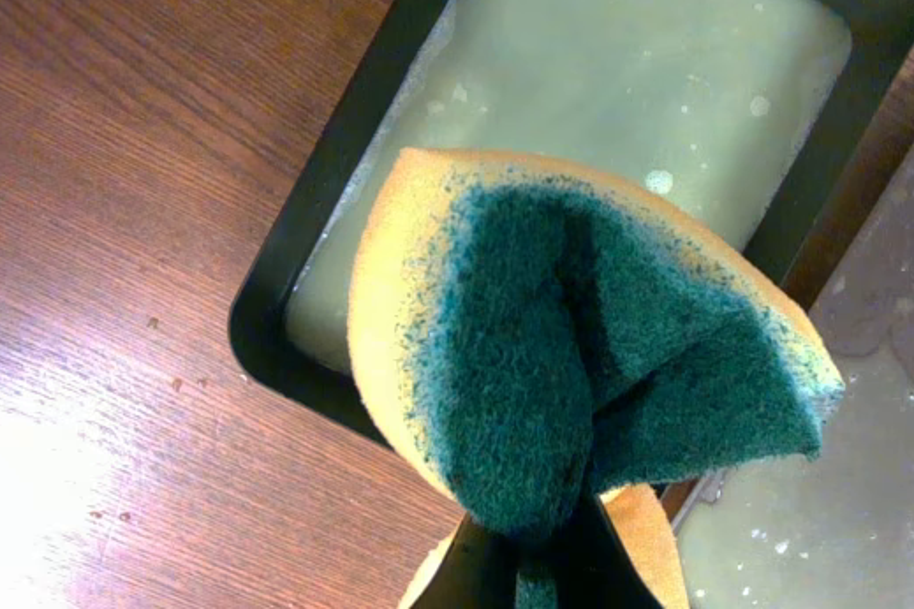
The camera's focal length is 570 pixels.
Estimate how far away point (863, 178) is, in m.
0.274
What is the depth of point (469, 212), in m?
0.073
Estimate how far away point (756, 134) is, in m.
0.265
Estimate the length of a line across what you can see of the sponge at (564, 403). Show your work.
Physical span ≈ 4.8 cm
Opposite edges: (511, 535), (650, 194)
Apparent span = √((650 - 511)² + (535 - 194)²) = 368 px
